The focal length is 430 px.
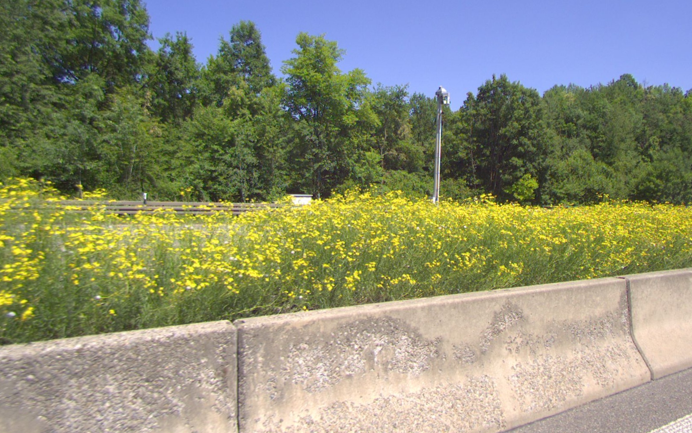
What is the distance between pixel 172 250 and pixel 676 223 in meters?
5.60

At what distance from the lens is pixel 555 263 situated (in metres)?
4.04

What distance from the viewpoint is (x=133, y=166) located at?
27689mm

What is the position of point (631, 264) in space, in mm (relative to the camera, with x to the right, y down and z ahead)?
(3048, 493, 4557)

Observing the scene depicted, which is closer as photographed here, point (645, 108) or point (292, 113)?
point (292, 113)

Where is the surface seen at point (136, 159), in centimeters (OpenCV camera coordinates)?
(-1287, -334, 2671)

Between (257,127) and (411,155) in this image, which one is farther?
(411,155)

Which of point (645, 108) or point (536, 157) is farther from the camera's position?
point (645, 108)

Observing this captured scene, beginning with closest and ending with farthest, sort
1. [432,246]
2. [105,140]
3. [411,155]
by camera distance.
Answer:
[432,246]
[105,140]
[411,155]

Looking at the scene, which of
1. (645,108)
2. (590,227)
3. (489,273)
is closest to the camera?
(489,273)

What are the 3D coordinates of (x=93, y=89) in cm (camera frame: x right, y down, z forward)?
(-1647, -795, 2830)

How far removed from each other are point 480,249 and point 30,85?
31832mm

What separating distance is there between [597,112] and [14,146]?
83828 millimetres

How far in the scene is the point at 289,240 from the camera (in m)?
2.93

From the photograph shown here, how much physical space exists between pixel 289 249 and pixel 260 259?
0.20 meters

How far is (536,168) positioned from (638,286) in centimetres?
3704

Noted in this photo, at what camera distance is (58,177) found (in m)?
24.9

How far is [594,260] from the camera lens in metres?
4.18

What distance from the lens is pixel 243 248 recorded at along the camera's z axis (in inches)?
116

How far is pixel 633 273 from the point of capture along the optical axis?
13.2ft

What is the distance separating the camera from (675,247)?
464 centimetres

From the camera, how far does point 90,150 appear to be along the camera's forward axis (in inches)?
977

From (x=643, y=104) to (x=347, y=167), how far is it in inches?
2671
